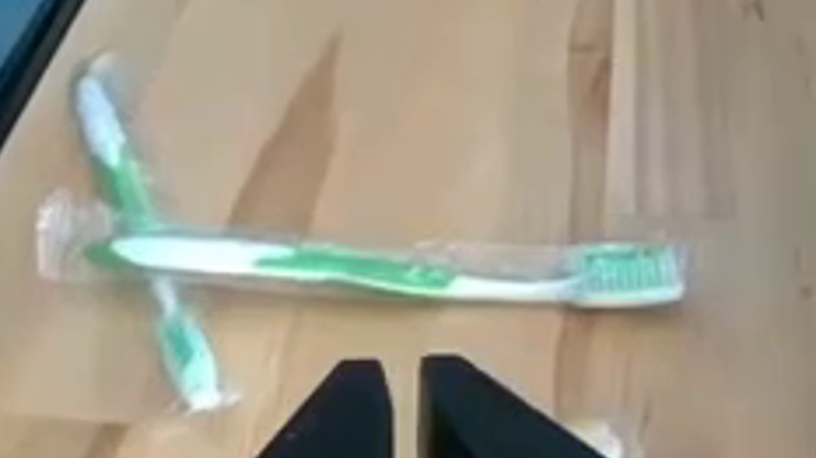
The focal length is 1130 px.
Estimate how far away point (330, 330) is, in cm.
34.0
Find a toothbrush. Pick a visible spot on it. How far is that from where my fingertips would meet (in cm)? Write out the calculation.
Where the fingertips would meet: pixel (418, 393), depth ≈ 10.9 cm
Toothbrush: pixel (618, 274), depth ≈ 33.0 cm
Forward = object depth − fingertip depth = 33.0 − 10.9 = 22.1 cm
Right of the fingertips ≈ 8.0 cm
Down from the fingertips ≈ 0.3 cm
Distance = √(forward² + right² + down²) = √(22.1² + 8.0² + 0.3²) = 23.5 cm
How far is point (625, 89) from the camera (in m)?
0.39
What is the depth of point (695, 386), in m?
0.30
